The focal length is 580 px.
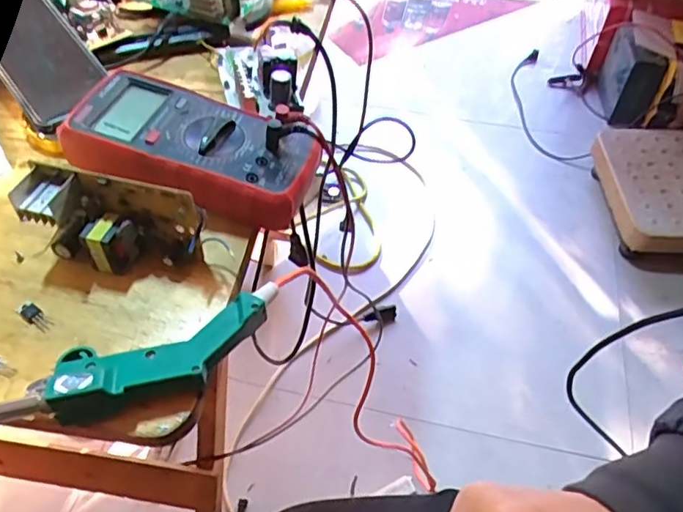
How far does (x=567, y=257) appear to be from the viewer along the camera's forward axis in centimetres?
114.0

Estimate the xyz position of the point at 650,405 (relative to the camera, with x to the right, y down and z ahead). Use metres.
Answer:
(0.504, 0.244, 0.940)

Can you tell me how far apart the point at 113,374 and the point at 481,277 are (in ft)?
2.82

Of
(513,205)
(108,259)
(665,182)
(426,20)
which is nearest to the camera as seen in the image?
(108,259)

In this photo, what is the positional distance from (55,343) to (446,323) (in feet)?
2.52

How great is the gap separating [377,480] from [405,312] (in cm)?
30.8

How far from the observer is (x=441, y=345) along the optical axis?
997mm

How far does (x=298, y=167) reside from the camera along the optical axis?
421 millimetres

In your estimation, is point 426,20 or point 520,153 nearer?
point 520,153

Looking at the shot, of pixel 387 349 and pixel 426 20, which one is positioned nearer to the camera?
pixel 387 349

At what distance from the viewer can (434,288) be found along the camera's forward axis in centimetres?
107.2

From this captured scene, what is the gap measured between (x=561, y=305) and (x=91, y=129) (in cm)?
89.4

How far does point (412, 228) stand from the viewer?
48.37 inches

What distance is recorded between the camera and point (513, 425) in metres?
0.91

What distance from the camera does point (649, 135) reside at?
121.2cm

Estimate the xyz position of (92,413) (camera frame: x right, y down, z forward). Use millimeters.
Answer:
(-142, 90, 330)

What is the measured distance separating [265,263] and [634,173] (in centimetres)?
74.7

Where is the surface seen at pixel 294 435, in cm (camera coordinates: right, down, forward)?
(-7.2, 27.5, 88.1)

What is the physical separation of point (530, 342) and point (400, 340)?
234 millimetres

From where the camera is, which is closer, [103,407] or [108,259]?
[103,407]

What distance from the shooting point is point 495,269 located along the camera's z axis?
110.1cm

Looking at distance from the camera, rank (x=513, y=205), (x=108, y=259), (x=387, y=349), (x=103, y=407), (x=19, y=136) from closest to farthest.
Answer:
(x=103, y=407) < (x=108, y=259) < (x=19, y=136) < (x=387, y=349) < (x=513, y=205)

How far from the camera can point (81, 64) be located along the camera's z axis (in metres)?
0.50
